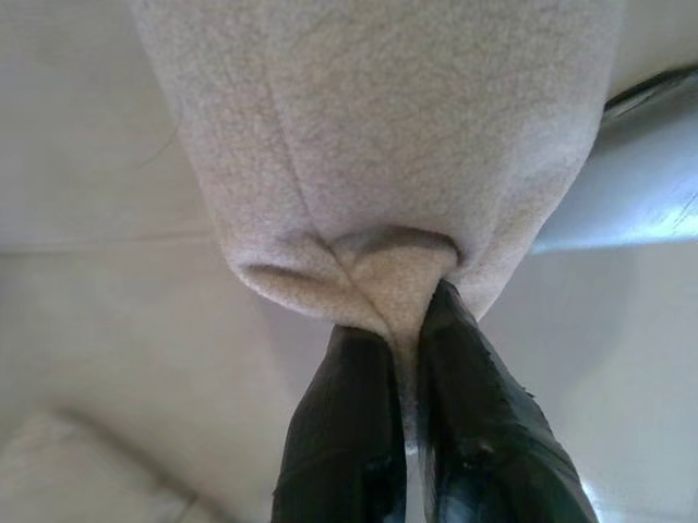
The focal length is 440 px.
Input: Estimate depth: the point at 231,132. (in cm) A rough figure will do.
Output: Estimated at 6 centimeters.
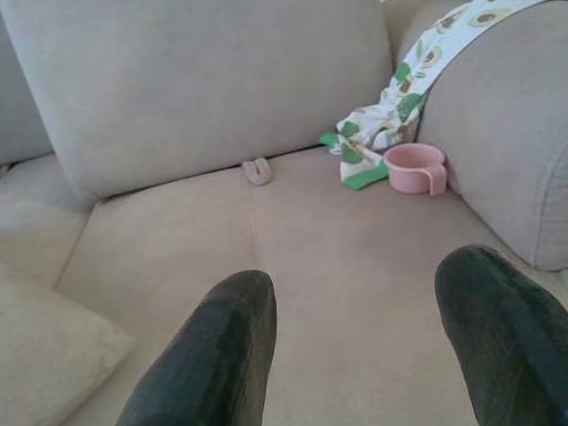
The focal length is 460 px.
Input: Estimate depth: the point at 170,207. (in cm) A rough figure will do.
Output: Estimated at 74 centimeters.
